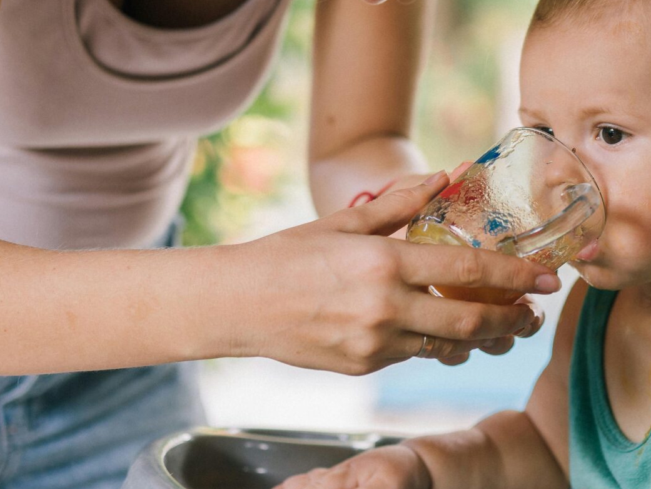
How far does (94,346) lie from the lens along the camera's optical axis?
802 mm

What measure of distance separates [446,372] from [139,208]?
4.55m

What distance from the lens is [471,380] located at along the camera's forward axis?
5.68 meters

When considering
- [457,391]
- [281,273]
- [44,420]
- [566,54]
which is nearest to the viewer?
[281,273]

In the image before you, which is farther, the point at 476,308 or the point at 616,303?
the point at 616,303

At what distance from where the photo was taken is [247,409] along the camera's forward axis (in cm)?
595

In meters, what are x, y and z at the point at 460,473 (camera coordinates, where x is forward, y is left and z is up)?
(1.01, -0.10, -0.17)

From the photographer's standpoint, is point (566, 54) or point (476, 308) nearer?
point (476, 308)

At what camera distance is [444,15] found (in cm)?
680

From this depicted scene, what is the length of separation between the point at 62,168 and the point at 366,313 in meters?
0.50

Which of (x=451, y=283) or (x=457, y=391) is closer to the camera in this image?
(x=451, y=283)

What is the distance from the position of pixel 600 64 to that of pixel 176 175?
0.49 metres

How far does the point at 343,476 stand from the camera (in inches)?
37.6

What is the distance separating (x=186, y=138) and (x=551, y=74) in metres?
0.45

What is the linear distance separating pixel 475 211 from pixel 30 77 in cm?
38

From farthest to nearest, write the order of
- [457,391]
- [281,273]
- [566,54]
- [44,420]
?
[457,391]
[44,420]
[566,54]
[281,273]

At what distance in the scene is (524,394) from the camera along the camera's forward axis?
5465 mm

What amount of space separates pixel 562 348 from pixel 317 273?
1.35ft

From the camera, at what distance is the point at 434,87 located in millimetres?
6998

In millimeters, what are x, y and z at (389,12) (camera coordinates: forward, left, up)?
(1276, -60, 216)

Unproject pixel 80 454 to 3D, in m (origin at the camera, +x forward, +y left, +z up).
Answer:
(1.27, 0.22, -0.19)

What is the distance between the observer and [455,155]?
23.2 feet

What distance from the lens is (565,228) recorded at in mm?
935
